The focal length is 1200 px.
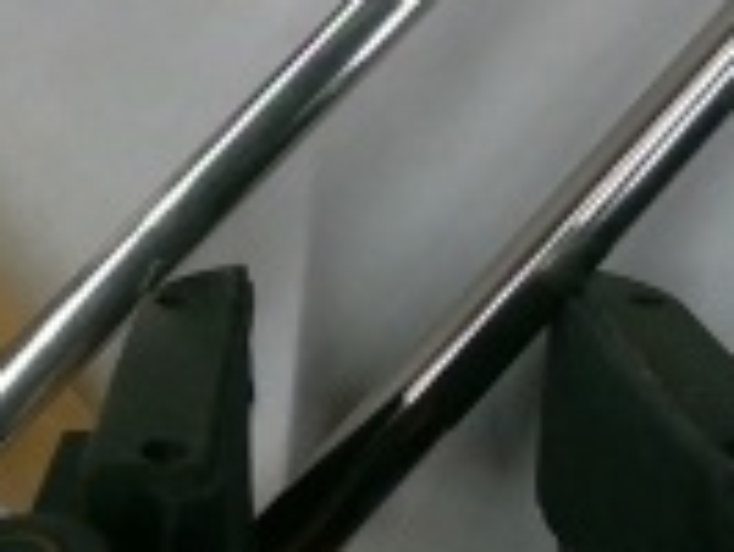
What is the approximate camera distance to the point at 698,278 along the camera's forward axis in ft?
0.361

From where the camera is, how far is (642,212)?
0.362 feet

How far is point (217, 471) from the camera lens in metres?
0.073

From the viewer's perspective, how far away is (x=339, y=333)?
0.384 ft

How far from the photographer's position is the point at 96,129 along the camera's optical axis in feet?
0.393

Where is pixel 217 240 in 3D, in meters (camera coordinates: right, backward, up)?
(-0.015, -0.119, 0.004)

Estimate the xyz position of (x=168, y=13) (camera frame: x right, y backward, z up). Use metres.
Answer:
(-0.020, -0.117, 0.026)

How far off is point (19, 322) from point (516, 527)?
5.2 centimetres

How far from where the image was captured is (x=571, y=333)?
0.090 metres

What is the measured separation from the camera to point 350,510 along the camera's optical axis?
11.5cm

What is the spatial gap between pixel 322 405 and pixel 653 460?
47 mm

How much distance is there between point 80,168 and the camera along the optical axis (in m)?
0.121

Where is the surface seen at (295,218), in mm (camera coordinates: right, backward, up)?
(-7, -117, 6)

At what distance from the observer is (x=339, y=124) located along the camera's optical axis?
0.115 meters
